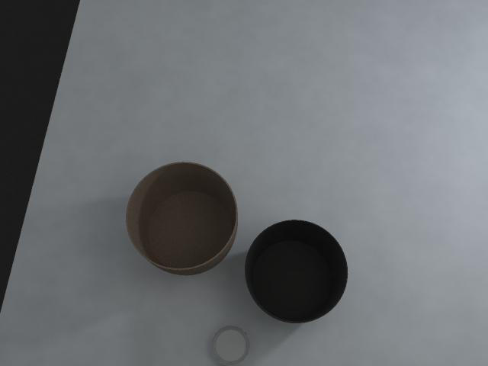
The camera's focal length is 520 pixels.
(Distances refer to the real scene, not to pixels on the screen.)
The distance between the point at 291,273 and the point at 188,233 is 20.1 centimetres.
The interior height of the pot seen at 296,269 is 9.8 centimetres.
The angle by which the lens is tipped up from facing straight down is 19°.
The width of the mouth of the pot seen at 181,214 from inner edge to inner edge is 17.7 centimetres.
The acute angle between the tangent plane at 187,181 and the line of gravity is 8°.
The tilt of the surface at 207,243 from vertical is 90°.
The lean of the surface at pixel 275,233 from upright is 7°.
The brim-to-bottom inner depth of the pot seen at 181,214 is 11.8 centimetres.
